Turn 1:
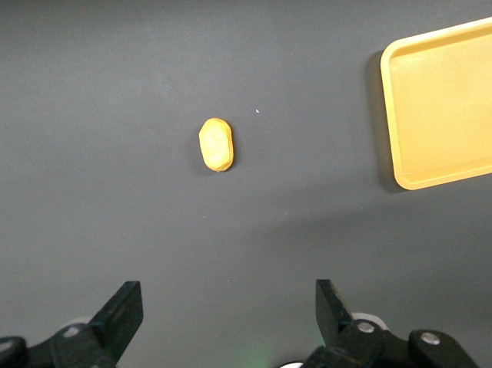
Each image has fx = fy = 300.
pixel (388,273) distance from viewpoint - 0.612m
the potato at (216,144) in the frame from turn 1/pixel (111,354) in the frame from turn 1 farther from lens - the potato at (216,144) in the frame from turn 1
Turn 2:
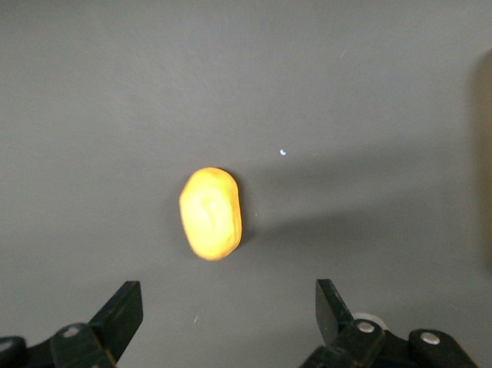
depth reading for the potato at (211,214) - 0.275m
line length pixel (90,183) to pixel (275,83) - 0.224m
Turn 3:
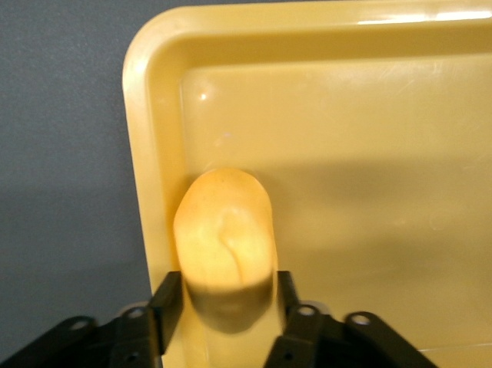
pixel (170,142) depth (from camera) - 0.171m
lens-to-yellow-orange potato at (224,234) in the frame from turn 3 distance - 0.147m
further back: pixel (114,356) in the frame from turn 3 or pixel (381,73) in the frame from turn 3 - pixel (381,73) in the frame from turn 3
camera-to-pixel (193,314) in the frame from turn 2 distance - 0.352m
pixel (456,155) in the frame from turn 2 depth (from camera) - 0.308m
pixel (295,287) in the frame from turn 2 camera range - 0.342m
